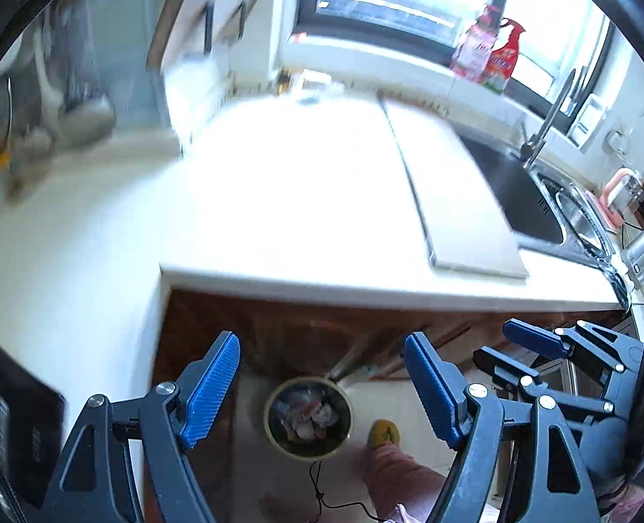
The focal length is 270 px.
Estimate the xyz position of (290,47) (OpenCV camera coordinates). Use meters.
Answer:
(-0.072, -0.509, 0.477)

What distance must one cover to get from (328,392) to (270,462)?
1.102 ft

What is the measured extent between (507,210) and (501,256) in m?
0.488

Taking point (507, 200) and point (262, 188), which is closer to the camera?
point (262, 188)

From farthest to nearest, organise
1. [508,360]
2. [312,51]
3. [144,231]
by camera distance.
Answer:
[312,51] → [144,231] → [508,360]

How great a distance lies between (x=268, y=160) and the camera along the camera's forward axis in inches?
12.96

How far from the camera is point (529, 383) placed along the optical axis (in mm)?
97

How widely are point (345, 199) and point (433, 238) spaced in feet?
0.362

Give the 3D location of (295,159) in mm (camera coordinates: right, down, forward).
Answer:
(-34, -136, 336)

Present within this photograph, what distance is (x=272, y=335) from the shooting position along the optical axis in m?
0.423

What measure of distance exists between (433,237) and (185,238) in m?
0.265

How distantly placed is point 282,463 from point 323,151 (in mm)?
890

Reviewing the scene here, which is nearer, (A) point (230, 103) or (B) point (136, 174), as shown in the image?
(B) point (136, 174)

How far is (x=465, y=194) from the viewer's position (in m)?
0.339

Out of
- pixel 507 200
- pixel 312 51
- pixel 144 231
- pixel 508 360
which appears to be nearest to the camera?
pixel 508 360

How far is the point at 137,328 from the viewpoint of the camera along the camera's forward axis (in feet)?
0.613

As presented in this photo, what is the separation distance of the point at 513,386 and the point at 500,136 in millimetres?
792

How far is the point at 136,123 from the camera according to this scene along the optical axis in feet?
0.914

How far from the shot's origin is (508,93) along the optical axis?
57.6 cm

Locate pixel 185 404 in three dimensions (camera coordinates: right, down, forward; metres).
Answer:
(-0.041, 0.043, 0.064)

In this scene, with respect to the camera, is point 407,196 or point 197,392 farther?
point 407,196

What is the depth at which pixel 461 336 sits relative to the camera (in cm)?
43.0

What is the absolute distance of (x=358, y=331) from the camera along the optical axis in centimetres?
36.6
